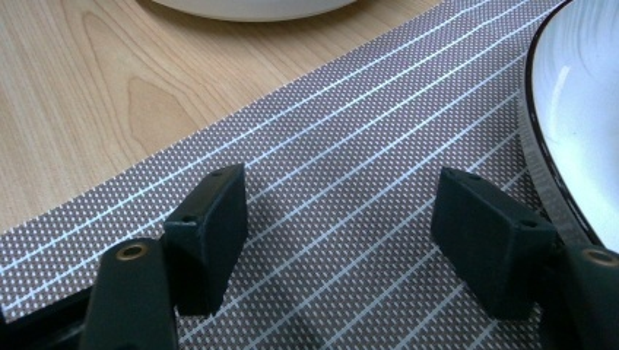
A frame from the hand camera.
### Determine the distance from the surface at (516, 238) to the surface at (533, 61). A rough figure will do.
approx 7 cm

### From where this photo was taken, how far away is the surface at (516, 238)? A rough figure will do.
It's 6 cm away.

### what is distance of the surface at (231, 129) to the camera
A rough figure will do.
It's 13 cm away.

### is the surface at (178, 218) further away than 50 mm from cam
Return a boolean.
True

